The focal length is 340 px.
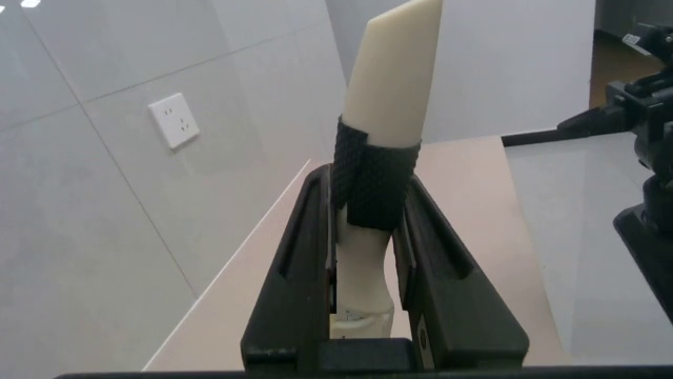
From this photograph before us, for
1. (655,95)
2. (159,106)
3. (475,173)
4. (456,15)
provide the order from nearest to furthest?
1. (655,95)
2. (159,106)
3. (475,173)
4. (456,15)

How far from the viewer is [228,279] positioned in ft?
2.403

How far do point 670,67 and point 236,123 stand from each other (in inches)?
31.01

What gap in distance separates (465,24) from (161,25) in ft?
6.553

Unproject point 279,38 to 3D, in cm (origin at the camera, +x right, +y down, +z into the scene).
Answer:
(-18.0, -49.9, 111.5)

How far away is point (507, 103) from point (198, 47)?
2207 mm

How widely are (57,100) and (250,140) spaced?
1.567ft

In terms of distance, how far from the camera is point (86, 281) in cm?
48.0

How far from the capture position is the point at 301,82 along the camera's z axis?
4.118 ft

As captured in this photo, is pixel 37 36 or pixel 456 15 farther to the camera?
pixel 456 15

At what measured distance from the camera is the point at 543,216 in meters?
1.804

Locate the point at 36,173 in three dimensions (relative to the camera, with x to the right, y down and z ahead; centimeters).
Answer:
(-38.1, -2.5, 43.6)

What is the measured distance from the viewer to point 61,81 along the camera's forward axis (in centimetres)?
47.6

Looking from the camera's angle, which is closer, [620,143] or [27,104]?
[27,104]

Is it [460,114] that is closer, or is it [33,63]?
[33,63]

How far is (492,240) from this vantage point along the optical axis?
0.622 m

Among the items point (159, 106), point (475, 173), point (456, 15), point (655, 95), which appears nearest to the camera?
point (655, 95)

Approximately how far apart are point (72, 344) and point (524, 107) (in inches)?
104.33

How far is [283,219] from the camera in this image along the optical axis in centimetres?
91.7

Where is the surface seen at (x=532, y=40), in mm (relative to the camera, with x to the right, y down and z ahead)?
(1248, -958, 2153)

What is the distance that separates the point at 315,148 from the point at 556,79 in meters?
1.893

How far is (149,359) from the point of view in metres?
0.556

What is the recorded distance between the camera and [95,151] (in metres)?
0.512
